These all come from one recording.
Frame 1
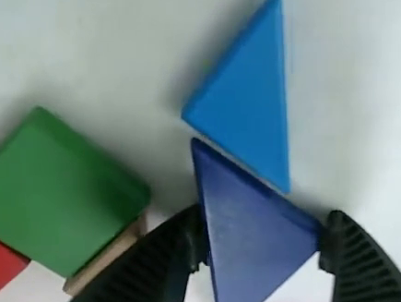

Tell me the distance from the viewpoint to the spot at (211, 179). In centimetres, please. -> 10.7
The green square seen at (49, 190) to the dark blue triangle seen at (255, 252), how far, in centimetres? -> 5.7
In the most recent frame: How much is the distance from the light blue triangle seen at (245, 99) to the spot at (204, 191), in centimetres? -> 2.7
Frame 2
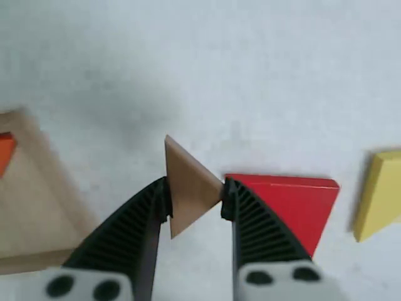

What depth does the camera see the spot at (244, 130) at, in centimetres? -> 15.0
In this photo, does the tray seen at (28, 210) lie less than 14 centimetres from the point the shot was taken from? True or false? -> false
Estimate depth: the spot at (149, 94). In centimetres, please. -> 14.2
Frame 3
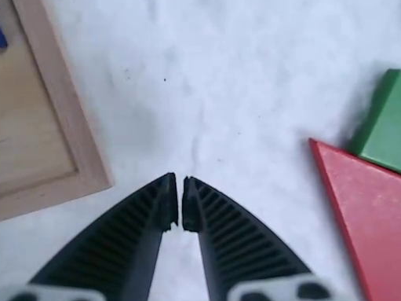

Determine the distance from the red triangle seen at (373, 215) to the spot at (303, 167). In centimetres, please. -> 3.2
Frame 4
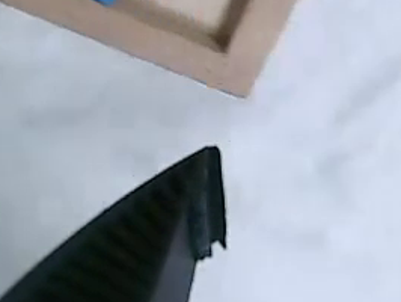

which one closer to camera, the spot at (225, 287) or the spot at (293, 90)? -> spot at (293, 90)
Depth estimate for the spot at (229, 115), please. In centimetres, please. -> 18.2
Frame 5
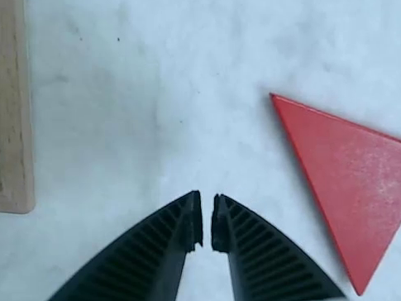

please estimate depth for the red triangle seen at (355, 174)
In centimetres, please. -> 14.2
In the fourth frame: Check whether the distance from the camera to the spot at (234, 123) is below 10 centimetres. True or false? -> false
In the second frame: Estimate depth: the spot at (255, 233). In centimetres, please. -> 9.3
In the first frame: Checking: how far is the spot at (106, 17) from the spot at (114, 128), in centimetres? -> 2.6
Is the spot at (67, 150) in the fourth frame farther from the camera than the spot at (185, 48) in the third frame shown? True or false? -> true
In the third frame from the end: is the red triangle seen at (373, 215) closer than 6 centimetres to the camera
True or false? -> false
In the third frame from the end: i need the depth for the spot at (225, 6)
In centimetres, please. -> 13.1
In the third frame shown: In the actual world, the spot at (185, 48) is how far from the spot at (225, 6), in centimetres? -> 2.2
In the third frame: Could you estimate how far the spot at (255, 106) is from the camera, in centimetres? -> 14.1
